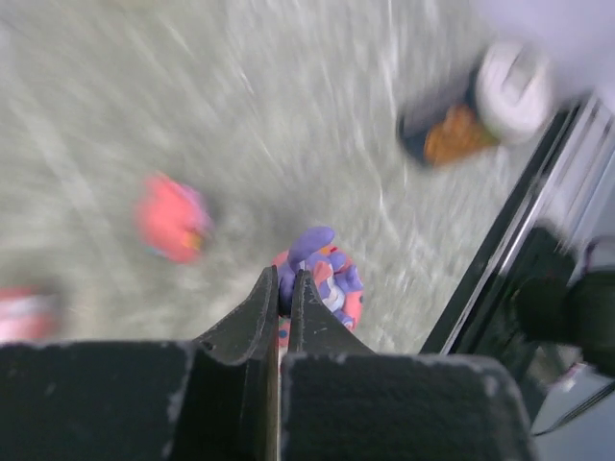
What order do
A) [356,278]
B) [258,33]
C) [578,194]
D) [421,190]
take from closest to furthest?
1. [356,278]
2. [258,33]
3. [421,190]
4. [578,194]

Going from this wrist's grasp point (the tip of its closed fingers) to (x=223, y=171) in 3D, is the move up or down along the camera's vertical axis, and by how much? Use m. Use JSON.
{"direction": "up", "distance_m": 0.067}

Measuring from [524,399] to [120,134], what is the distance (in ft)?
1.479

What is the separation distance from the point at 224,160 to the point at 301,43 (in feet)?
0.434

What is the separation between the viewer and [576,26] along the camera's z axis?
0.417m

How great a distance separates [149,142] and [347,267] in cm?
18.5

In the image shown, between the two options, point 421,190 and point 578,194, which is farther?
point 578,194

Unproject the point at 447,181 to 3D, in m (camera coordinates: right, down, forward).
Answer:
(0.143, -0.052, 0.380)

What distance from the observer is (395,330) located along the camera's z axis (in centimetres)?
34.4

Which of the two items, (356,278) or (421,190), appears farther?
(421,190)

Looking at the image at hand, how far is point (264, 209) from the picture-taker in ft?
1.020

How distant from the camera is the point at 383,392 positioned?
31 mm

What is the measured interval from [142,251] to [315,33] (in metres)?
0.245

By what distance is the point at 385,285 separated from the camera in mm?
344

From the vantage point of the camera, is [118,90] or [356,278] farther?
[118,90]

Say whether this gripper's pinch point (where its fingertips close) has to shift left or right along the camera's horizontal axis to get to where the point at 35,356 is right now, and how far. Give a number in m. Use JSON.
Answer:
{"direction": "left", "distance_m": 0.018}

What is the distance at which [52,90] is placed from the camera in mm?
265

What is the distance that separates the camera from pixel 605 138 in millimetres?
472

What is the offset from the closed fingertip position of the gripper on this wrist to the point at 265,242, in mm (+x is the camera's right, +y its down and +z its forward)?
(-27, -10, 159)

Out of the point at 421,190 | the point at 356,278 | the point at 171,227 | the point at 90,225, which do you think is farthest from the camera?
the point at 421,190

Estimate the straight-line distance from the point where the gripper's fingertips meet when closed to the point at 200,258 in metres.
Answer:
0.160

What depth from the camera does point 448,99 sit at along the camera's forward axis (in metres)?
0.294

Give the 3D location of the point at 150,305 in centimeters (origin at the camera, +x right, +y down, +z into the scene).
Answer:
(-11.4, 5.3, 27.4)

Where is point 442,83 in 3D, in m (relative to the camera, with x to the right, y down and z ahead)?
(0.142, -0.157, 0.390)

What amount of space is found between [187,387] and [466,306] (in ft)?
1.274

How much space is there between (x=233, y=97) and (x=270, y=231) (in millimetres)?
115

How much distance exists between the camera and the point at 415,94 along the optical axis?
37.6 cm
